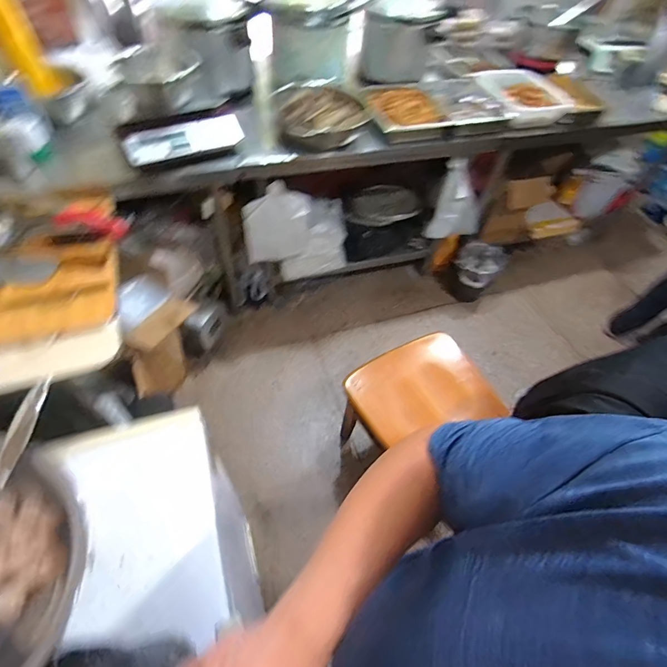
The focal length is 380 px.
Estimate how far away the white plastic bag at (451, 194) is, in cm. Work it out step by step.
Edge pixels: (467, 158), (440, 239)
Real size ≈ 38.1 cm
Apparent size = √((467 - 440)² + (239 - 158)²) = 85 px
Distance from the camera = focal length · real size / apparent size = 380 · 38.1 / 85 = 170.3 cm
